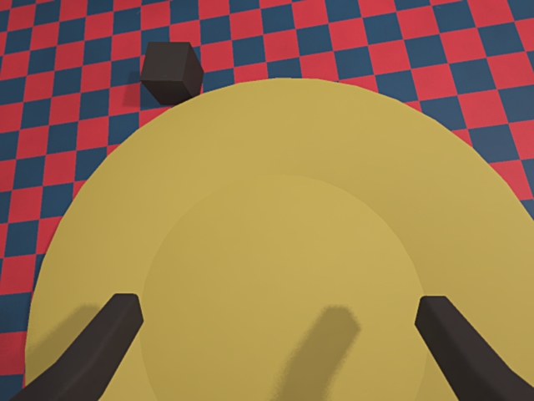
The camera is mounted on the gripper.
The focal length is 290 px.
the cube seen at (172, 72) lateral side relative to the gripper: left
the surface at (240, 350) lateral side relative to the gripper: left
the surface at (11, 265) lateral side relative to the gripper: left
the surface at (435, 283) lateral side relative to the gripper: right
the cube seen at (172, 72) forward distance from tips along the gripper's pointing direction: 9.0 cm
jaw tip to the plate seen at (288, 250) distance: 4.7 cm
